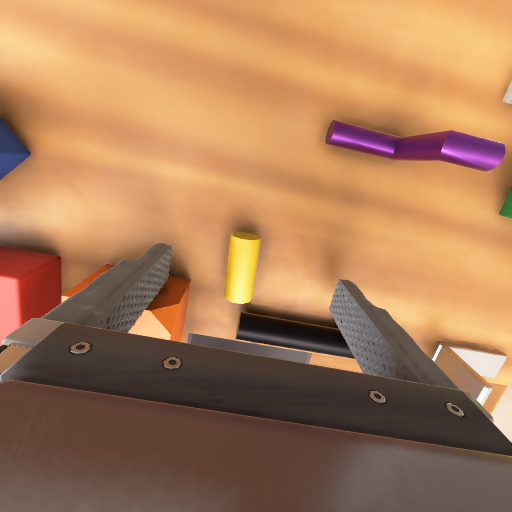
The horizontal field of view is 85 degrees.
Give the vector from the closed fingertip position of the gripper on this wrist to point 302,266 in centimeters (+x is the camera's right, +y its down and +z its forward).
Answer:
(3.5, -0.8, 1.6)

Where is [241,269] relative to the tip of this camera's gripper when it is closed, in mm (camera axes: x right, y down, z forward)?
(-8, -6, -5)

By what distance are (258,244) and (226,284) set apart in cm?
3.6

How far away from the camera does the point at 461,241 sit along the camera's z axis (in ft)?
0.65

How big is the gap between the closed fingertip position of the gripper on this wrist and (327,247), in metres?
0.06

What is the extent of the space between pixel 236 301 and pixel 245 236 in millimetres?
44

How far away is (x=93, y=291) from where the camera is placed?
0.348ft

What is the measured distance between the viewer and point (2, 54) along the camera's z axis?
0.514 feet

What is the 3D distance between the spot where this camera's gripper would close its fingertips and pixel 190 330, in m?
0.07

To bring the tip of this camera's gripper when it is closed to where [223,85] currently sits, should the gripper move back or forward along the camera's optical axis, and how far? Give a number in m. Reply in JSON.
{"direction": "back", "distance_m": 0.021}

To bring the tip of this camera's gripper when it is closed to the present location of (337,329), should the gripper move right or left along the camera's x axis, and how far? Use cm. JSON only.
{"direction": "right", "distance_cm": 6.3}

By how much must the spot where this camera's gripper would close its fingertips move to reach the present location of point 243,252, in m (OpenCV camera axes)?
(-0.006, -0.017, -0.008)

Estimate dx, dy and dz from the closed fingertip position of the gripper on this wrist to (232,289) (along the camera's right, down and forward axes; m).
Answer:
(-0.014, 0.007, 0.001)

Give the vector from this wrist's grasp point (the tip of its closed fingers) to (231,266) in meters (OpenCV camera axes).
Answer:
(-0.015, -0.008, -0.002)

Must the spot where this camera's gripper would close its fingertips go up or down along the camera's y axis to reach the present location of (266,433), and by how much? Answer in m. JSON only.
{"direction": "down", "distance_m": 0.018}

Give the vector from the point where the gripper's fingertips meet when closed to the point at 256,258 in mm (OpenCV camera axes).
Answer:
(2, -14, -1)

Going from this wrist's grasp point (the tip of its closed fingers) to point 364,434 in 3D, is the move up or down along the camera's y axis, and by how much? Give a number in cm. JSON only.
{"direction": "down", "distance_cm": 2.1}

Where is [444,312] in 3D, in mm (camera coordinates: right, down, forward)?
(147, 44, 216)

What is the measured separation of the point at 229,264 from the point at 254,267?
0.055ft

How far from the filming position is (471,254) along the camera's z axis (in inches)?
7.94
